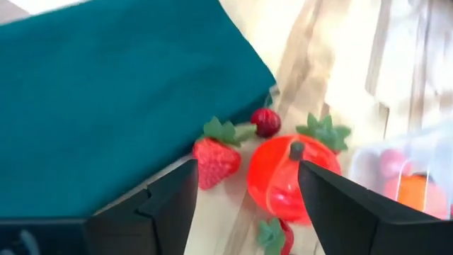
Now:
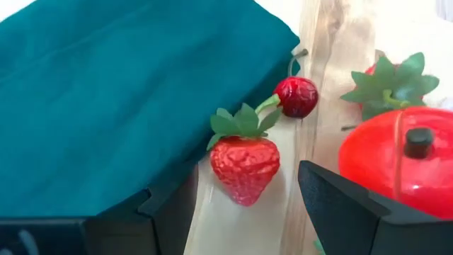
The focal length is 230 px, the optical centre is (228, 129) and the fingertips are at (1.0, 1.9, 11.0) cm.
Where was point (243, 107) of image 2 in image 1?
[230, 123]
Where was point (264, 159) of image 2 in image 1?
[229, 159]
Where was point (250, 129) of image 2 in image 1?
[228, 138]
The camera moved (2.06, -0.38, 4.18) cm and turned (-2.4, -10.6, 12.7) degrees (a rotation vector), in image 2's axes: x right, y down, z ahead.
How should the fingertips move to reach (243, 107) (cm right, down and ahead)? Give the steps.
Match in image 1: (230, 123)
Lens distortion: small
Without the rotation = (230, 123) rotated by (2.4, 10.6, -12.7) degrees = (270, 108)
Disparity in x = 270 - 243 = 27 px
Pixels from centre = 270 - 228 = 42 px
Depth = (focal length · move right - pixels from centre · move ahead) / disparity = (230 · 2.06 - 42 · 4.18) / 27 = (473.8 - 175.56) / 27 = 298.24 / 27 = 11.0 cm
Right of the camera = (x - centre x) · depth / focal length = (243 - 228) · 11.0 / 230 = 0.7 cm
Down from the camera = (y - centre y) · depth / focal length = (107 - 129) · 11.0 / 230 = -1.1 cm
From the fingertips = (right, down, depth) - fingertips = (0.7, -1.1, 11.0) - (1.0, 1.9, 11.0) = (-0.3, -3.0, 0.0) cm
Is that point where the fingertips would close? no
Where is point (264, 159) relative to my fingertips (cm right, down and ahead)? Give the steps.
Match in image 1: (229, 159)
Lens distortion: small
Without the rotation = (229, 159) rotated by (2.4, 10.6, -12.7) degrees = (277, 144)
Disparity in y = 144 - 159 = -15 px
Pixels from centre = 144 - 129 = 15 px
Depth = (focal length · move down - pixels from centre · move ahead) / disparity = (230 · (-0.38) - 15 · 4.18) / (-15) = (-87.4 - 62.7) / (-15) = -150.1 / (-15) = 10.0 cm
Right of the camera = (x - centre x) · depth / focal length = (264 - 228) · 10.0 / 230 = 1.6 cm
Down from the camera = (y - centre y) · depth / focal length = (159 - 129) · 10.0 / 230 = 1.3 cm
From the fingertips = (right, down, depth) - fingertips = (1.6, 1.3, 10.0) - (1.0, 1.9, 11.0) = (0.6, -0.6, -1.0) cm
Is that point where the fingertips would close? yes
